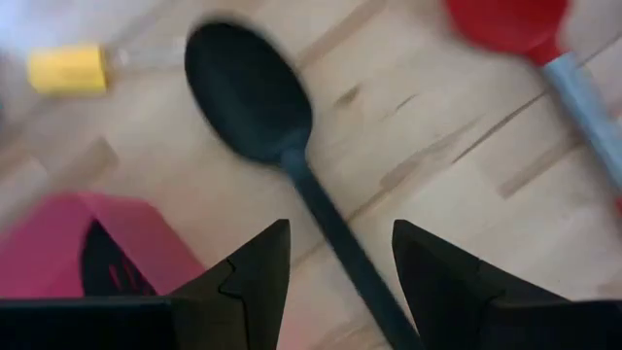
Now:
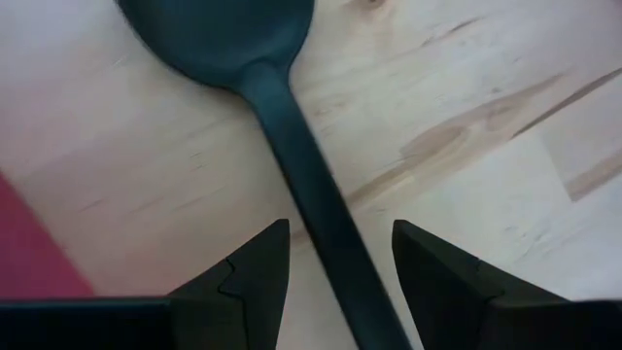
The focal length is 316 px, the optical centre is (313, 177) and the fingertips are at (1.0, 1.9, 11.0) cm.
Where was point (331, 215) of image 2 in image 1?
[338, 228]
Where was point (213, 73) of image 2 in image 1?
[262, 154]
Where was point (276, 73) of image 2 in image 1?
[297, 151]
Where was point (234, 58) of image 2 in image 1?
[273, 148]
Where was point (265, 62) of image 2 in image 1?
[290, 147]
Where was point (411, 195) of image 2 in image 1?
[392, 208]
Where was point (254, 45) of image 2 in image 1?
[283, 138]
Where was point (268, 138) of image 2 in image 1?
[300, 192]
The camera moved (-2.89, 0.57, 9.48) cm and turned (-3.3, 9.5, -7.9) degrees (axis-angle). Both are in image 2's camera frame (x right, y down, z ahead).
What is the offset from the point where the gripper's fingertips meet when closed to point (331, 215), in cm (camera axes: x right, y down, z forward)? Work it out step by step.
In image 1: (338, 228)
Lens distortion: small
With the camera's turn undone = (338, 228) rotated by (3.3, -9.5, 7.9) degrees = (280, 209)
Shift in x = 280 − 331 = -51 px
Pixels from centre = 280 − 313 = -33 px
Depth = (focal length × move right − pixels from centre × move ahead) ÷ shift = (316 × (-2.89) − (-33) × 9.48) ÷ (-51) = (-913.24 − (-312.84)) ÷ (-51) = -600.4 ÷ (-51) = 11.8 cm
Right of the camera = (x − centre x) × depth ÷ focal length = (331 − 313) × 11.8 ÷ 316 = 0.7 cm
Down from the camera = (y − centre y) × depth ÷ focal length = (215 − 177) × 11.8 ÷ 316 = 1.4 cm
Offset = (right, down, depth) − fingertips = (0.7, 1.4, 11.8) − (1.0, 1.9, 11.0) = (-0.3, -0.5, 0.8) cm
Between the fingers? maybe
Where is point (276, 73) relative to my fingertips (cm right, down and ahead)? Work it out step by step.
In image 1: (297, 151)
Lens distortion: small
With the camera's turn undone = (297, 151) rotated by (3.3, -9.5, 7.9) degrees = (249, 126)
Shift in y = 126 − 73 = 53 px
Pixels from centre = 126 − 177 = -51 px
Depth = (focal length × move down − pixels from centre × move ahead) ÷ shift = (316 × 0.57 − (-51) × 9.48) ÷ 53 = (180.12 − (-483.48)) ÷ 53 = 663.6 ÷ 53 = 12.5 cm
Right of the camera = (x − centre x) × depth ÷ focal length = (276 − 313) × 12.5 ÷ 316 = -1.5 cm
Down from the camera = (y − centre y) × depth ÷ focal length = (73 − 177) × 12.5 ÷ 316 = -4.1 cm
Offset = (right, down, depth) − fingertips = (-1.5, -4.1, 12.5) − (1.0, 1.9, 11.0) = (-2.5, -6.0, 1.5) cm
Between the fingers? no
